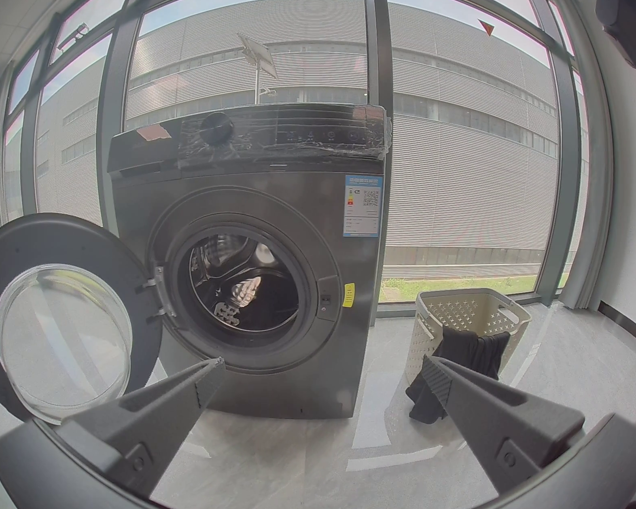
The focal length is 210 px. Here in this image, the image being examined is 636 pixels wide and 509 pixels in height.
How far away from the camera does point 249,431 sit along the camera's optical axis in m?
0.52

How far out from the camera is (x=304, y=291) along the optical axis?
1.383 ft

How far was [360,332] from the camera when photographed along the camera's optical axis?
0.45 meters

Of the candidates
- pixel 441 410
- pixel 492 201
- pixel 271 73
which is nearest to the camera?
pixel 441 410

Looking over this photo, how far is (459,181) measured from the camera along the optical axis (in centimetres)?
95.5

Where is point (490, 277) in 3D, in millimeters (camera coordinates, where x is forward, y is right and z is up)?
(1146, 1144, -151)

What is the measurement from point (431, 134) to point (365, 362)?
1.12 metres

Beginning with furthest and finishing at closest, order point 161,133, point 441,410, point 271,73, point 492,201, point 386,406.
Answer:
1. point 492,201
2. point 271,73
3. point 386,406
4. point 441,410
5. point 161,133

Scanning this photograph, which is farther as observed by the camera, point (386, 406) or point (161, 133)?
point (386, 406)

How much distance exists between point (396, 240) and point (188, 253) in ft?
3.10

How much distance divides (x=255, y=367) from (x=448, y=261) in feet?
3.73

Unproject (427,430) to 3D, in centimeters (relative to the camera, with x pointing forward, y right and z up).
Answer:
(50.0, 35.0, -56.4)

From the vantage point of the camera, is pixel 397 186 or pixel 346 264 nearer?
pixel 346 264

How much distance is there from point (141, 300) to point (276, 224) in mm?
338

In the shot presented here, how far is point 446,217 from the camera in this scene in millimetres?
1019

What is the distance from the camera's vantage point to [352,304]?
16.72 inches

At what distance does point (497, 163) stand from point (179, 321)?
1.61 meters

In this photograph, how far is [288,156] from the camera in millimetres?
331

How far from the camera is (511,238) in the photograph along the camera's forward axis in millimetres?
1060

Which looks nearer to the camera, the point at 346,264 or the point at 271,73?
the point at 346,264

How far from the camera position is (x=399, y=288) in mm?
1151

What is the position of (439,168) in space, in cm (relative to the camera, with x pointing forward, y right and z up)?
(93.6, 61.8, 44.2)

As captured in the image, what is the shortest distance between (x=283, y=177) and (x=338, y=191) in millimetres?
98
